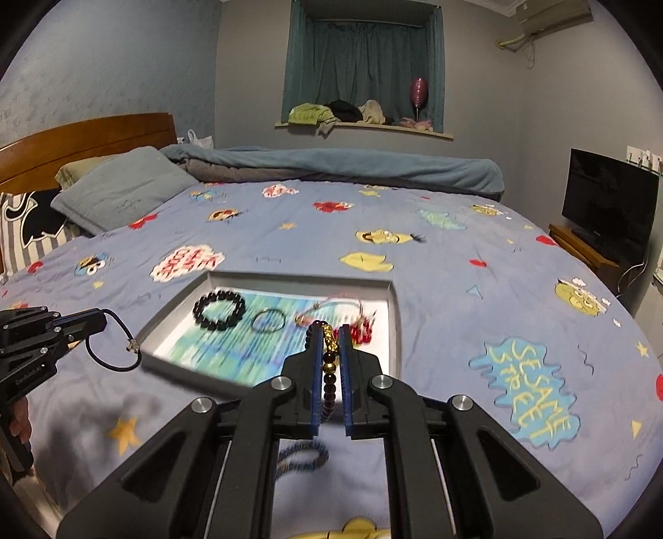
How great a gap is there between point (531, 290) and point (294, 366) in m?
0.47

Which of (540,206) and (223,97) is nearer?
(540,206)

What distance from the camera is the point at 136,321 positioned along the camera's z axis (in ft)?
1.02

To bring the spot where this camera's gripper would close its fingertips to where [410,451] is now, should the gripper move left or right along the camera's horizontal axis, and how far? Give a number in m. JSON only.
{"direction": "right", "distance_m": 0.018}

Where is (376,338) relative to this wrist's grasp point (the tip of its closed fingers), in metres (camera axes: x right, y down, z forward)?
(0.055, 0.042, 0.161)

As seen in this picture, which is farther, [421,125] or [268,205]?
[421,125]

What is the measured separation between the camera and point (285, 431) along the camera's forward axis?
0.202 ft

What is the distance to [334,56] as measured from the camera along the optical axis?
2081mm

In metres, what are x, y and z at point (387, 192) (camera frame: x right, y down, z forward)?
(0.238, -0.321, 0.982)

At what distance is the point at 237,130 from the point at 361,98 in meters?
1.36

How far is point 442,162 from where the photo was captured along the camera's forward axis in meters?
1.05

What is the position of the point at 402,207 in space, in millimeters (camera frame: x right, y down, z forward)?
(239, -207, 786)

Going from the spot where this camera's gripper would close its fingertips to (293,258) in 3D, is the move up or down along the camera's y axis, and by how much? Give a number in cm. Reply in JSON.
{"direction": "up", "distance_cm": 6.2}

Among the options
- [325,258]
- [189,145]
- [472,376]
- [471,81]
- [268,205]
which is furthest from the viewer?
[471,81]

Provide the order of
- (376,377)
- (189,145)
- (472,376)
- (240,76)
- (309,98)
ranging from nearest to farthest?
1. (376,377)
2. (472,376)
3. (189,145)
4. (240,76)
5. (309,98)

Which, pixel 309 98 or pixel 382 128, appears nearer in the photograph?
pixel 382 128

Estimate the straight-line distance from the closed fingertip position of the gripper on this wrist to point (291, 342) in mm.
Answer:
175

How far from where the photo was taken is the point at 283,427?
0.06m

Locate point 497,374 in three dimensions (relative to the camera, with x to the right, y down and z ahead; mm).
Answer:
(190, 115, 223)

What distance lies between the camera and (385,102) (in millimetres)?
2297

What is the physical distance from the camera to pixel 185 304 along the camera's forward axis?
33.6 centimetres

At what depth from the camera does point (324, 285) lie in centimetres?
36.0

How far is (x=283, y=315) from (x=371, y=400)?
10.83 inches

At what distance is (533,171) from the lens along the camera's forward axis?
1463mm

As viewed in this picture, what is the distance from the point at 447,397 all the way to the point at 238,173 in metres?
1.25

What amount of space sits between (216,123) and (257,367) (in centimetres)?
264.5

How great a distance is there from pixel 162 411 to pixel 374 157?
48.17 inches
